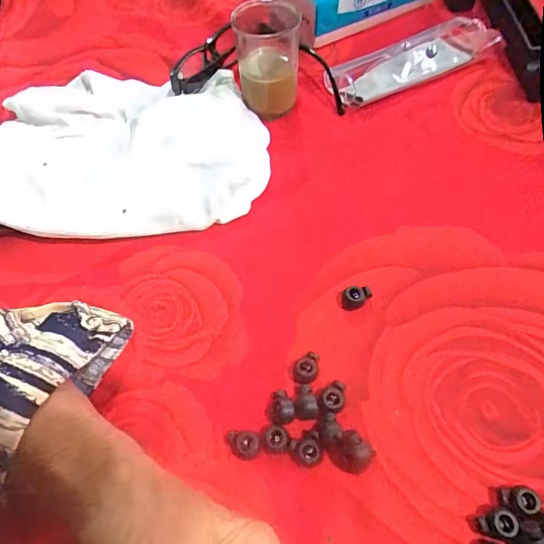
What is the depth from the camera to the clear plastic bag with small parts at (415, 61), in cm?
41.2
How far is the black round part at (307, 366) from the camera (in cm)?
27.2
